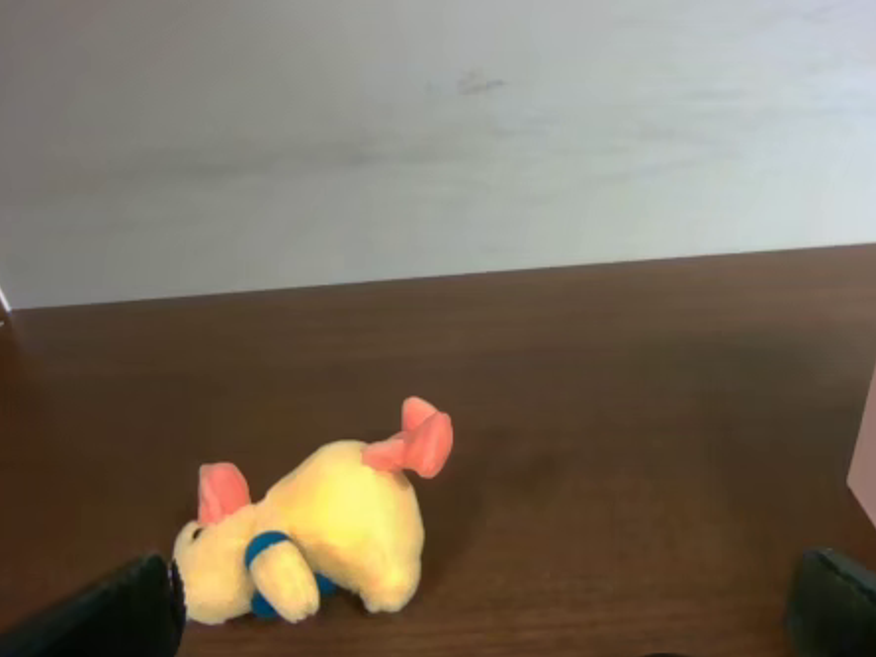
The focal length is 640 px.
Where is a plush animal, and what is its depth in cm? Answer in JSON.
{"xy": [331, 535], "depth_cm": 28.3}
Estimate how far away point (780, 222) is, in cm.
58.9
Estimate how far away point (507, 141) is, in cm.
56.2
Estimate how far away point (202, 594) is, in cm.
29.1
